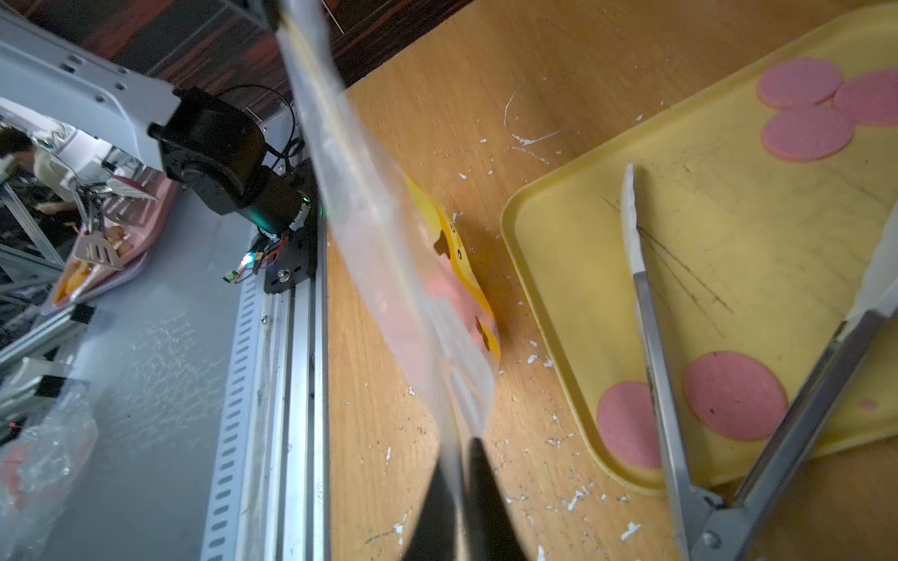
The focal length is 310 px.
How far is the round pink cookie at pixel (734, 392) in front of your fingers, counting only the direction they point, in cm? The forward offset of the round pink cookie at pixel (734, 392) from the gripper's fingertips along the gripper's pointing direction is 6.5 centimeters.
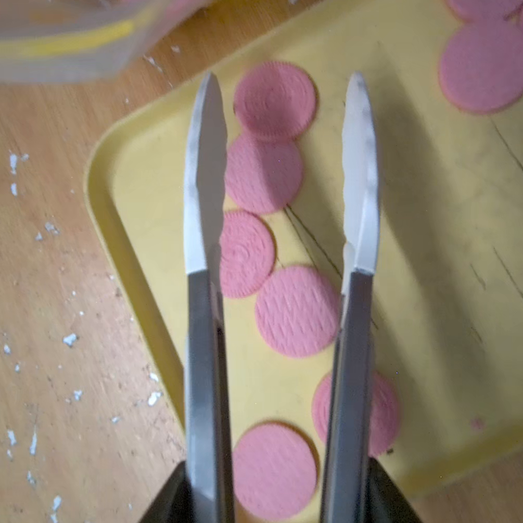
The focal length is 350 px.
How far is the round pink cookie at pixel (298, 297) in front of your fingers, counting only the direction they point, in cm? The forward offset of the round pink cookie at pixel (298, 297) from the gripper's fingertips along the gripper's pointing direction is 9.4 centimeters.
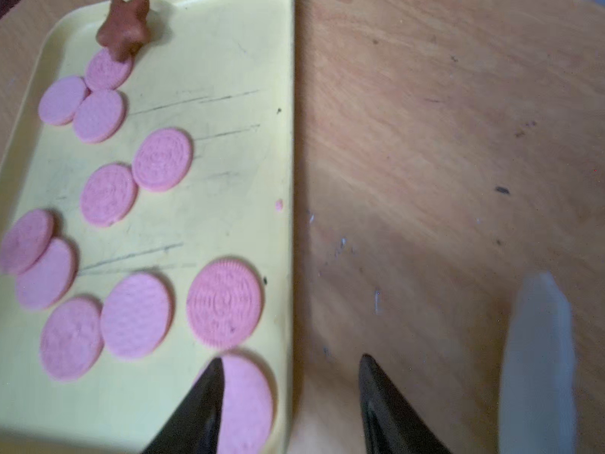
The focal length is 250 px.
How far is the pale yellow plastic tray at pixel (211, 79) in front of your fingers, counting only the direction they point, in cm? The forward offset of the pale yellow plastic tray at pixel (211, 79) from the gripper's fingertips along the gripper's pointing direction is 14.4 centimeters.
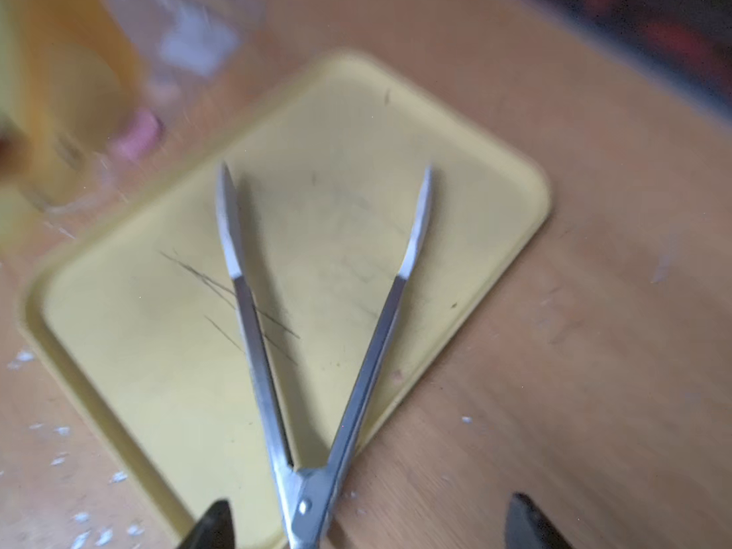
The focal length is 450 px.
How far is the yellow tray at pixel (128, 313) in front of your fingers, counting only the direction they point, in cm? The forward offset of the yellow tray at pixel (128, 313) from the gripper's fingertips along the gripper's pointing direction is 17.2 centimeters.
